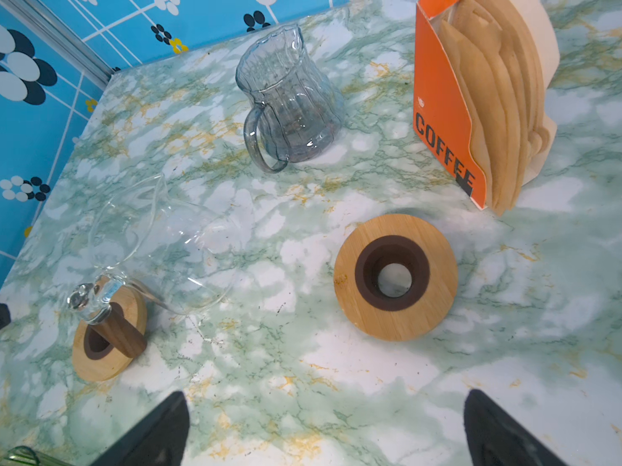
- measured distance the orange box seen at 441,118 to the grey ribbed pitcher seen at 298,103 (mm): 137
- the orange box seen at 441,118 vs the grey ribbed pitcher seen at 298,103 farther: grey ribbed pitcher
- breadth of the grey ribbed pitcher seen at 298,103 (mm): 97
